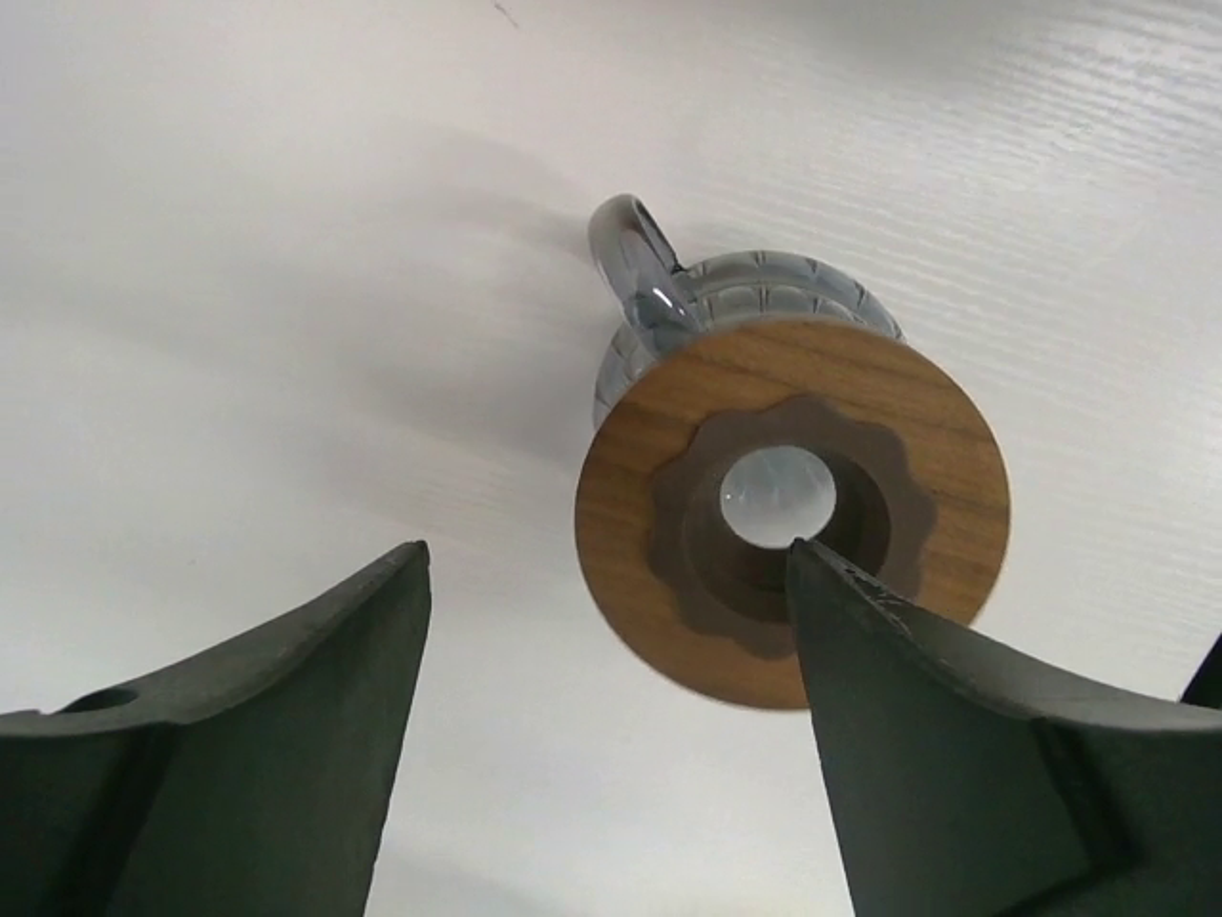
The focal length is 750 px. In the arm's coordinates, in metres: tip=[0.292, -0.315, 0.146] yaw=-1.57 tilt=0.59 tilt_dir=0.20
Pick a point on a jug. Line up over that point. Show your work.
Jug: pixel (778, 495)
Going straight down, the gripper lands at: (625, 504)
Error right in the image ≈ 0.038 m
Error up in the image ≈ -0.006 m
Image right, in the arm's axes = (cos(yaw), sin(yaw)) = (cos(-1.57), sin(-1.57)) = (0.001, -1.000)
Image up, in the arm's axes = (-sin(yaw), cos(yaw)) = (1.000, 0.001)
Move = error right × image right + error up × image up = 0.038 × (0.001, -1.000) + (-0.006) × (1.000, 0.001) = (-0.006, -0.038) m
Target = tip + move = (0.292, -0.315) + (-0.006, -0.038) = (0.286, -0.353) m
Distance to move = √((-0.006)² + (-0.038)²) = 0.038 m
Lined up before the move (within 0.02 m)? 0.038 ≥ 0.02, so no
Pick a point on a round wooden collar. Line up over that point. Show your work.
Round wooden collar: pixel (694, 597)
Going straight down, the gripper lands at: (625, 504)
Error right in the image ≈ 0.017 m
Error up in the image ≈ -0.023 m
Image right, in the arm's axes = (cos(yaw), sin(yaw)) = (cos(-1.57), sin(-1.57)) = (0.001, -1.000)
Image up, in the arm's axes = (-sin(yaw), cos(yaw)) = (1.000, 0.001)
Move = error right × image right + error up × image up = 0.017 × (0.001, -1.000) + (-0.023) × (1.000, 0.001) = (-0.023, -0.017) m
Target = tip + move = (0.292, -0.315) + (-0.023, -0.017) = (0.269, -0.332) m
Distance to move = √((-0.023)² + (-0.017)²) = 0.029 m
Lined up before the move (within 0.02 m)? 0.029 ≥ 0.02, so no
